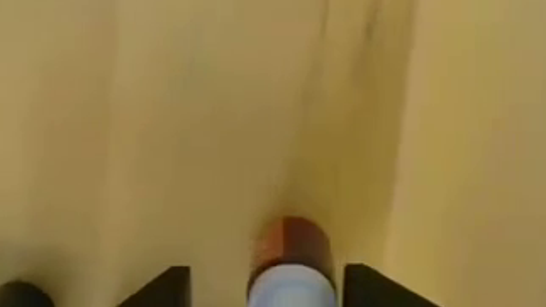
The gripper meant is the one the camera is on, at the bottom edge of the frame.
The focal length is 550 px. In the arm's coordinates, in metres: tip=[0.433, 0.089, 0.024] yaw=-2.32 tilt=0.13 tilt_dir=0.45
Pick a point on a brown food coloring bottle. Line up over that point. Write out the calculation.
Brown food coloring bottle: at (289, 302)
Spot straight below the gripper: (272, 292)
Gap right in the image ≈ 0.004 m
Gap up in the image ≈ 0.004 m
Image right, in the arm's axes = (cos(yaw), sin(yaw)) = (cos(-2.32), sin(-2.32)) = (-0.681, -0.732)
Image up, in the arm's axes = (-sin(yaw), cos(yaw)) = (0.732, -0.681)
Move = gap right × image right + gap up × image up = 0.004 × (-0.681, -0.732) + 0.004 × (0.732, -0.681) = (0.000, -0.006) m
Goal = tip + move = (0.433, 0.089) + (0.000, -0.006) = (0.433, 0.083) m
Distance to move = √(0.000² + (-0.006)²) = 0.006 m
Lined up before the move (within 0.02 m)? 0.006 < 0.02, so yes
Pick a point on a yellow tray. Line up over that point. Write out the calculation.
Yellow tray: at (234, 90)
Spot straight below the gripper: (272, 292)
Gap right in the image ≈ -0.010 m
Gap up in the image ≈ 0.037 m
Image right, in the arm's axes = (cos(yaw), sin(yaw)) = (cos(-2.32), sin(-2.32)) = (-0.681, -0.732)
Image up, in the arm's axes = (-sin(yaw), cos(yaw)) = (0.732, -0.681)
Move = gap right × image right + gap up × image up = -0.010 × (-0.681, -0.732) + 0.037 × (0.732, -0.681) = (0.034, -0.018) m
Goal = tip + move = (0.433, 0.089) + (0.034, -0.018) = (0.467, 0.071) m
Distance to move = √(0.034² + (-0.018)²) = 0.038 m
Lined up before the move (within 0.02 m)? 0.038 ≥ 0.02, so no
